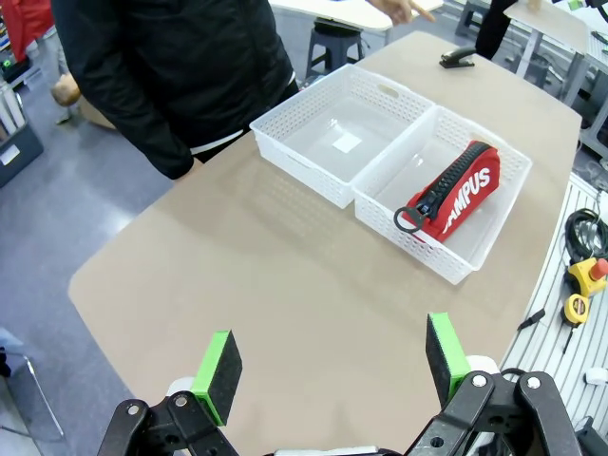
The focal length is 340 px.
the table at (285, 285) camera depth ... 48.7 cm
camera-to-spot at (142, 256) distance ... 51.5 cm
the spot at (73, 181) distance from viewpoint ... 190.6 cm
